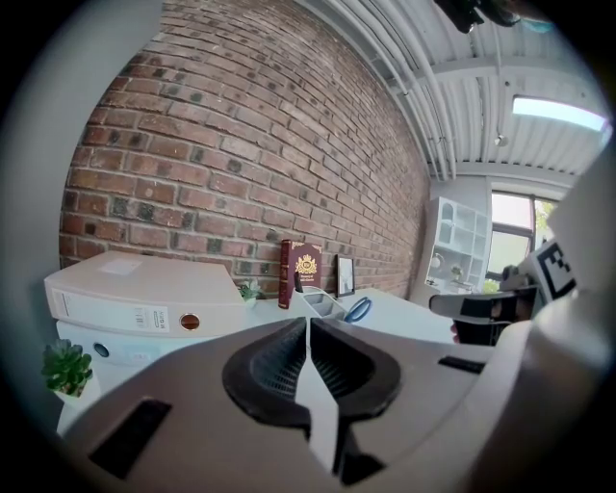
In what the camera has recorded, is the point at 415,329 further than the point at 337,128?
No

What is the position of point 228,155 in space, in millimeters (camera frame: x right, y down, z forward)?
(-230, -263, 350)

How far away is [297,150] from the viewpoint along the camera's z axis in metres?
0.48

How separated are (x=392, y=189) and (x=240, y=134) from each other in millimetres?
1115

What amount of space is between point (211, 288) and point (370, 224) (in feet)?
2.89

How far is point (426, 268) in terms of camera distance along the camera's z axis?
1632mm

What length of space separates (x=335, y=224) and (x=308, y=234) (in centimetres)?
16.5

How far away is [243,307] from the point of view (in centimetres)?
21.1

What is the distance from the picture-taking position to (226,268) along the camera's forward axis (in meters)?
0.41

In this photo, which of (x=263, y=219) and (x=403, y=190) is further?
(x=403, y=190)

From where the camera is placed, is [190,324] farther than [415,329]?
No

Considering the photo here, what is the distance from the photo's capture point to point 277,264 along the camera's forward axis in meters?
0.51

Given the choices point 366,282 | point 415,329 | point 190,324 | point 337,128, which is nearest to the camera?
point 190,324

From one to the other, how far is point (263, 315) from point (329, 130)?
0.78 m

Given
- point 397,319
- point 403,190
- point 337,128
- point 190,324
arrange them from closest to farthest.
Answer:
point 190,324, point 397,319, point 337,128, point 403,190

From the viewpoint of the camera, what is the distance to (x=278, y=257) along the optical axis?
1.677 ft

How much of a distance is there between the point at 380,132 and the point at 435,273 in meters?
1.85

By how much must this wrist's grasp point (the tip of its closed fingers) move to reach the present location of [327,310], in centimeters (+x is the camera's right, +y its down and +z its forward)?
(4.6, 12.2, 26.4)

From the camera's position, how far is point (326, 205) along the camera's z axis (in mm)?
616

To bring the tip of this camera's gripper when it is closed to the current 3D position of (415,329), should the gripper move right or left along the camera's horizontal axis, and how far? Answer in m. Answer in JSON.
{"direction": "right", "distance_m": 0.409}

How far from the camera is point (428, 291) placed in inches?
57.82

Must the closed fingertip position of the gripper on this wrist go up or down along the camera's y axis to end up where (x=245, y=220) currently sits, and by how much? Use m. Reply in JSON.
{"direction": "up", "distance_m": 0.131}

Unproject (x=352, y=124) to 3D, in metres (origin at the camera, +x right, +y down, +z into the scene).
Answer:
(0.245, -0.666, 0.641)

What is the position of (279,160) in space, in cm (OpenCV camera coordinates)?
(-9.6, -29.3, 44.9)

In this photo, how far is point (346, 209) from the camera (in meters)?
0.70

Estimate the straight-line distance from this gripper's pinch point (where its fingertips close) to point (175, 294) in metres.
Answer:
0.21

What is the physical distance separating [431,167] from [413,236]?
1.60 metres
